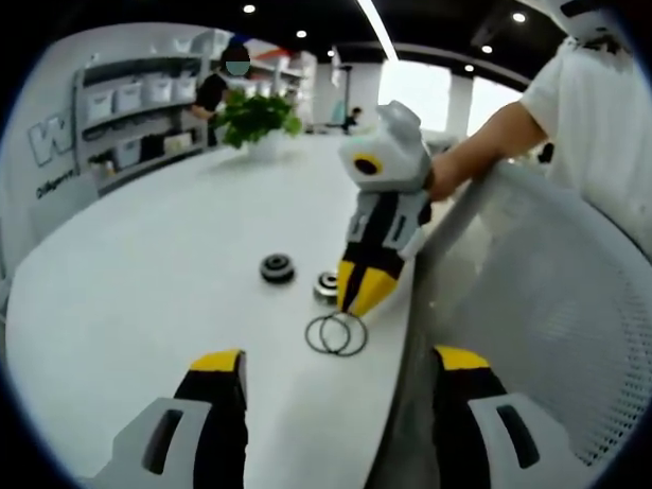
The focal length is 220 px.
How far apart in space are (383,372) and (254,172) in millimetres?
691

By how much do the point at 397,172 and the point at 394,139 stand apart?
0.030 m

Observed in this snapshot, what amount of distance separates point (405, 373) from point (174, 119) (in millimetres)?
3044

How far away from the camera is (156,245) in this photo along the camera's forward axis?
1.065 ft

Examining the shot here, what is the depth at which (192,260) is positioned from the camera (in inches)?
11.68

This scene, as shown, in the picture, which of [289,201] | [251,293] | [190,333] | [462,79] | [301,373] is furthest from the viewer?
[462,79]

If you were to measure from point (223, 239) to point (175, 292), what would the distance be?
131mm

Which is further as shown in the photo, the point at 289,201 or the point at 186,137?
the point at 186,137

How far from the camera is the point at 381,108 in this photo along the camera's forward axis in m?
0.180

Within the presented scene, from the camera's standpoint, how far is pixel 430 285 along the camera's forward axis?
27.6cm

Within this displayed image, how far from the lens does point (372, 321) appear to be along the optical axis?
0.223m

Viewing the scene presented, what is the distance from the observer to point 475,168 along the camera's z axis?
242 millimetres

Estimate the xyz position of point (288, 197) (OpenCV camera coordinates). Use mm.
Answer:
(-85, -106, 504)

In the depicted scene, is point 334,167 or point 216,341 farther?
point 334,167

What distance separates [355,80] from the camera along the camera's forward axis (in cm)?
415.4

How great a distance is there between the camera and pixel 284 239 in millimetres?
352

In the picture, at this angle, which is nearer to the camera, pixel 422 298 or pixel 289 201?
pixel 422 298

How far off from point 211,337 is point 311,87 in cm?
503.4

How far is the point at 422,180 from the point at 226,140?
2.747 ft

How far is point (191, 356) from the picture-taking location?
0.560ft

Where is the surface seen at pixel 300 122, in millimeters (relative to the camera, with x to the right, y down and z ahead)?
(-109, -508, 841)

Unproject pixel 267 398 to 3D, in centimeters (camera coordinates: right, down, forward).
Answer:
(-4.9, 12.5, 14.9)

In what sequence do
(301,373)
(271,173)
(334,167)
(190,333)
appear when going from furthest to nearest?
1. (334,167)
2. (271,173)
3. (190,333)
4. (301,373)
